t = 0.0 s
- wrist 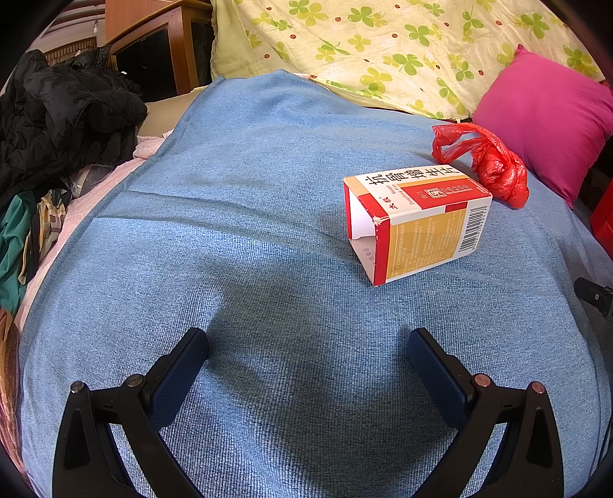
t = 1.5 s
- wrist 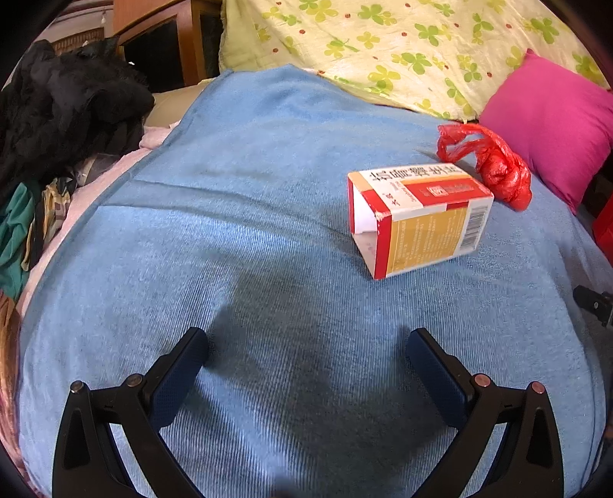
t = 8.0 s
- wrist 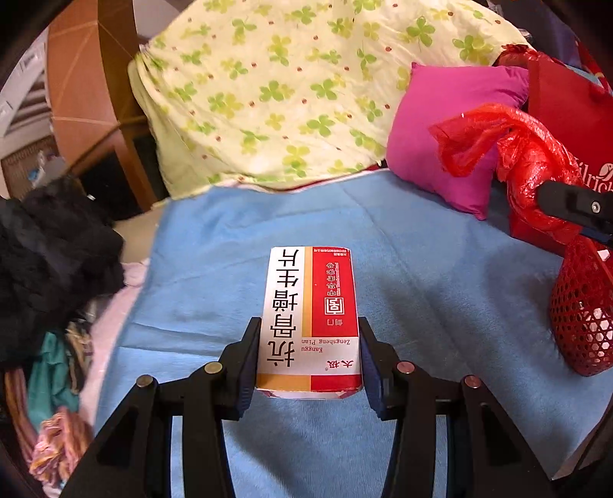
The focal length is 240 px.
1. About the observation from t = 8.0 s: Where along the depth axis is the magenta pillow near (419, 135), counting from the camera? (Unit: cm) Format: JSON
{"answer_cm": 45.3}
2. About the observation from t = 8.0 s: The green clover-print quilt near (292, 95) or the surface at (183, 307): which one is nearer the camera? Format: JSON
{"answer": "surface at (183, 307)"}
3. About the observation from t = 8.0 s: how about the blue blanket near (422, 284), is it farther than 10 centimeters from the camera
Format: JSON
{"answer": true}
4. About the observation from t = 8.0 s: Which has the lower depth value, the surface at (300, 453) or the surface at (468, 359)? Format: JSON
{"answer": "surface at (300, 453)"}
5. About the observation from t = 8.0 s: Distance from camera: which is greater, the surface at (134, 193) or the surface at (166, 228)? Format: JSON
{"answer": "surface at (134, 193)"}
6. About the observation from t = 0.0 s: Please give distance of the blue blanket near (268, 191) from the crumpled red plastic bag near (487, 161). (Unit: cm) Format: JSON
{"answer_cm": 21.8}
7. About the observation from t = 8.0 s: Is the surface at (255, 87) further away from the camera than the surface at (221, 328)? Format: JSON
{"answer": true}
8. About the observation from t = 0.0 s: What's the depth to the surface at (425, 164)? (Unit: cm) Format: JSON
{"answer_cm": 23.3}
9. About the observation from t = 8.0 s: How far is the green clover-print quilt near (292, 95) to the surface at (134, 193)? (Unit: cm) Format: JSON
{"answer_cm": 71.7}
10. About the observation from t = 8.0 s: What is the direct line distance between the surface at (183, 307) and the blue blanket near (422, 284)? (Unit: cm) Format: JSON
{"answer_cm": 38.1}
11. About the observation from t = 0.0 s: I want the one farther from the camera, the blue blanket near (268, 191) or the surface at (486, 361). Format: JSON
{"answer": "blue blanket near (268, 191)"}
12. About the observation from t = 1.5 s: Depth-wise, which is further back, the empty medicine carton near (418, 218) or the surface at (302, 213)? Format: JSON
{"answer": "surface at (302, 213)"}
